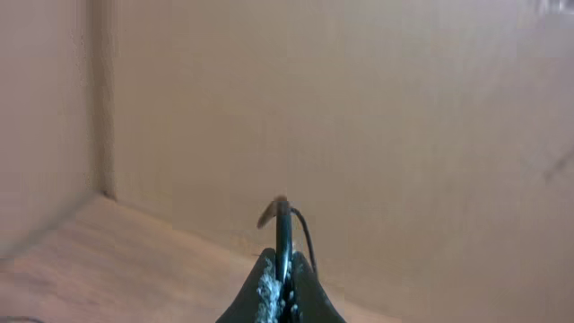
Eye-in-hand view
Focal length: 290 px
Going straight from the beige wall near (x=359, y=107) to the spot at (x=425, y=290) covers 0.52 metres.
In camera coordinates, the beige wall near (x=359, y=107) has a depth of 0.54 metres.
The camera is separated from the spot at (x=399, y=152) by 0.57 metres.
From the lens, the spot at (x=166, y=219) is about 0.81 metres away.
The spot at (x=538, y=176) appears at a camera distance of 0.53 metres.
